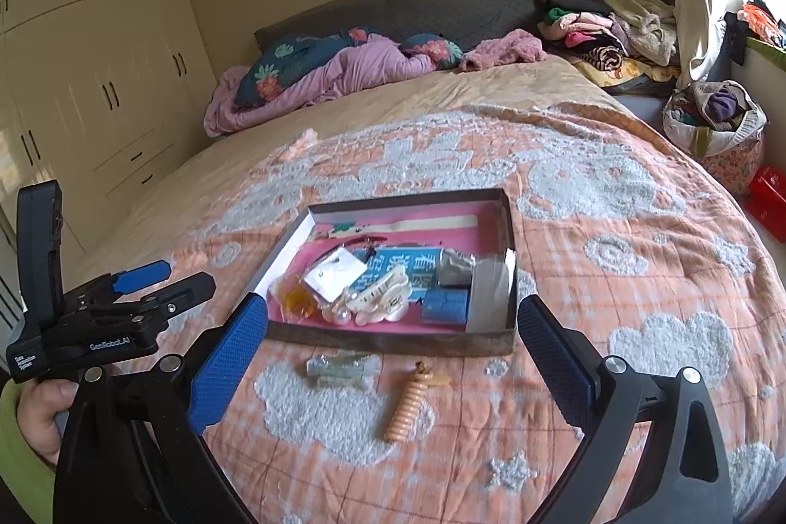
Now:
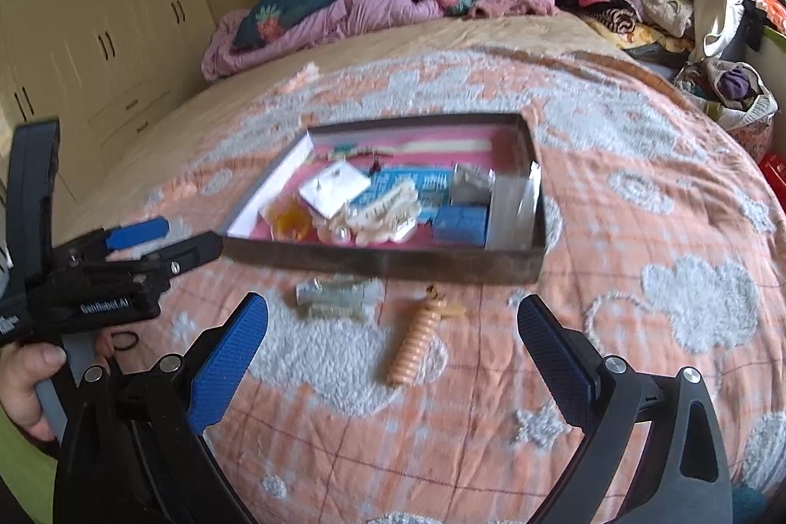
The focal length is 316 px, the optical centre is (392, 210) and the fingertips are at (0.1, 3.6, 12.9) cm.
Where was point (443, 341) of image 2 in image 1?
[431, 406]
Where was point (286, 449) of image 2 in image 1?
[302, 493]
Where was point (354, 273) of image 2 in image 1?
[355, 349]
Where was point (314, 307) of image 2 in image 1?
[322, 379]
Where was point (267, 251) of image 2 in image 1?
[278, 329]
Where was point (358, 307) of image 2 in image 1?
[359, 378]
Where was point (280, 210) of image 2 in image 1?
[288, 289]
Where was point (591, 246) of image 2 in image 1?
[563, 317]
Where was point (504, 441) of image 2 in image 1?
[481, 484]
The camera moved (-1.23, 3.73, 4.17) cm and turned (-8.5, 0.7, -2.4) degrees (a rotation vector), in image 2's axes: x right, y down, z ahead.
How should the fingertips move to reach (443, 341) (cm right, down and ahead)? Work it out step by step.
Match in image 1: (431, 406)
Lens distortion: significant, but it mostly cancels in the depth
Corrected for the turn = (431, 406) rotated by (8.5, -0.7, 2.4) degrees = (418, 347)
Shift in x = 418 - 443 = -25 px
Pixels from centre = 418 - 392 = 26 px
Depth = (focal length × move right - pixels from centre × move ahead) / shift = (316 × (-1.23) - 26 × 4.17) / (-25) = (-388.68 - 108.42) / (-25) = -497.1 / (-25) = 19.9 cm
Right of the camera ≈ 3.5 cm
Down from the camera ≈ 8.9 cm
From the fingertips = (right, down, depth) - fingertips = (3.5, 8.9, 19.9) - (0.1, 3.6, 12.9) = (3.4, 5.3, 7.0) cm
Would closing now pinch that exact spot? no
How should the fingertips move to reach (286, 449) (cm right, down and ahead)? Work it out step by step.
Match in image 1: (302, 493)
Lens distortion: too large to triangulate
Depth by eye ≈ 16.2 cm
Right of the camera ≈ -7.3 cm
Down from the camera ≈ 16.5 cm
From the fingertips = (right, down, depth) - fingertips = (-7.3, 16.5, 16.2) - (0.1, 3.6, 12.9) = (-7.4, 12.9, 3.3) cm
Would closing now pinch that exact spot? no
